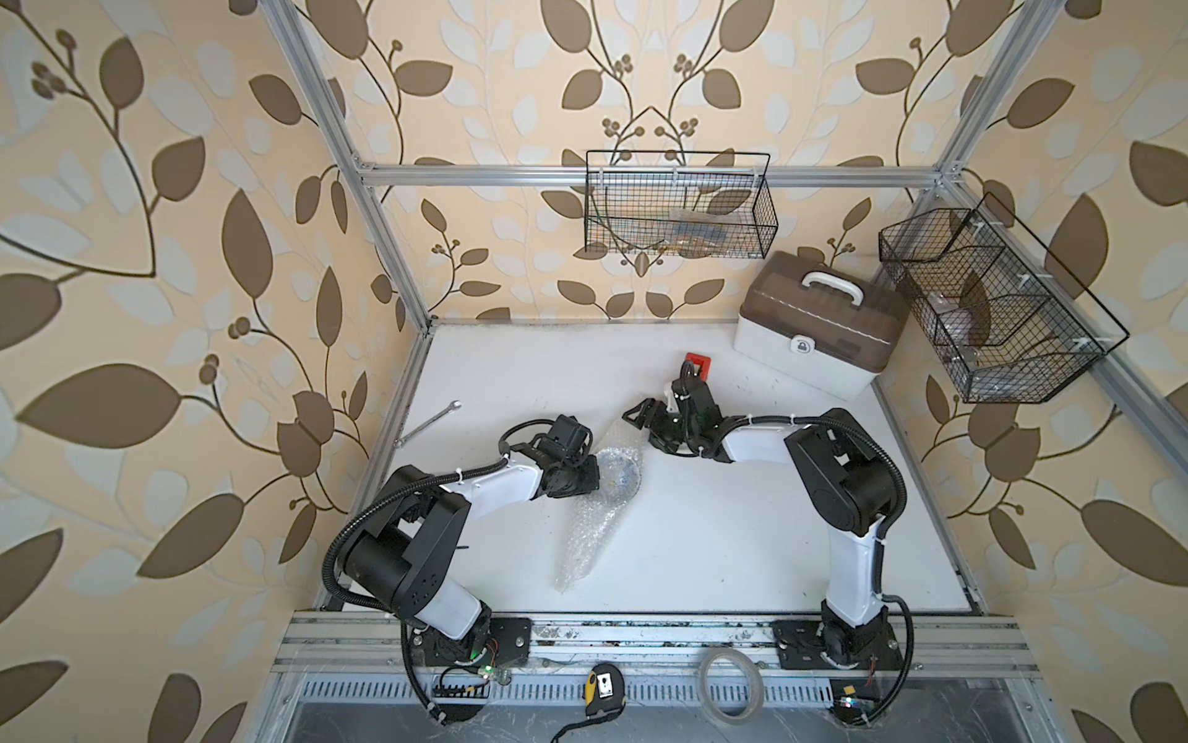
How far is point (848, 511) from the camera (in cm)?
51.9
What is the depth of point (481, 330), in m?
1.221
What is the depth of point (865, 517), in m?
0.524
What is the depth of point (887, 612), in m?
0.650
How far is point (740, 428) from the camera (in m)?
0.709
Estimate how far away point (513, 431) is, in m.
0.867
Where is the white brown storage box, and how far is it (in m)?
(830, 329), 0.931 m
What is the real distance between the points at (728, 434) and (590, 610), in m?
0.390
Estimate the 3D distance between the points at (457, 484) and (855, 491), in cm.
45.5
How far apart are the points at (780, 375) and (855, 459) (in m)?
0.552
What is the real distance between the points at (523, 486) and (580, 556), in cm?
24.8
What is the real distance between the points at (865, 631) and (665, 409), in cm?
46.5
